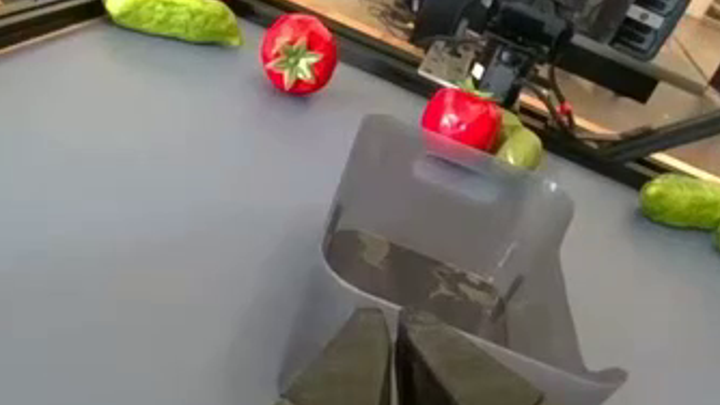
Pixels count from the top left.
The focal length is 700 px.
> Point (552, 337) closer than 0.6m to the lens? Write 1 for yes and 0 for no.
1
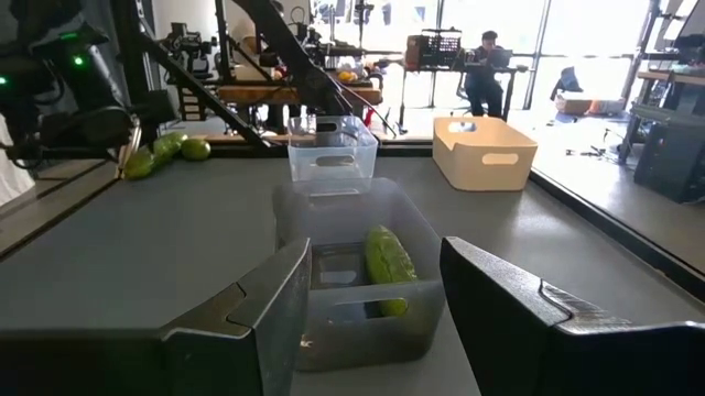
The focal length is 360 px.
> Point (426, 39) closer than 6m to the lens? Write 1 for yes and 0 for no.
1
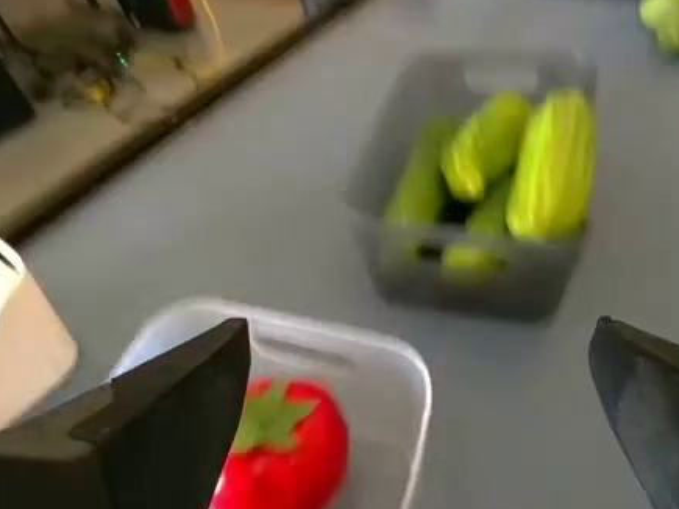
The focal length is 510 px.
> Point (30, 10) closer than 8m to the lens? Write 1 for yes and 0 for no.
1
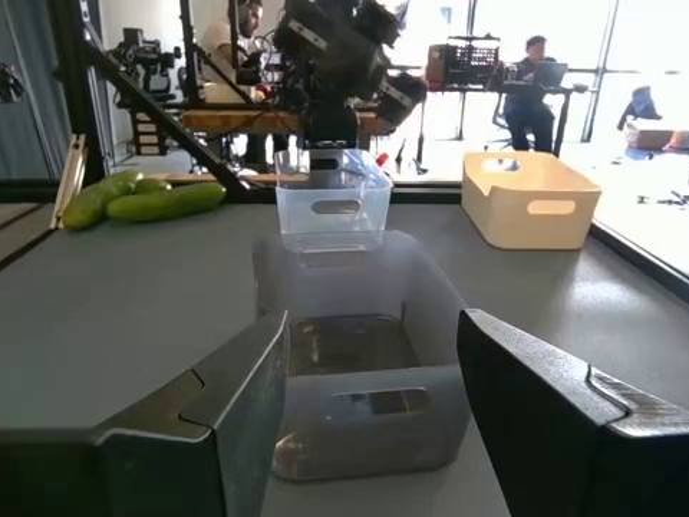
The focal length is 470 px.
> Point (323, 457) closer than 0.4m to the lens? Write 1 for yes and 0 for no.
1
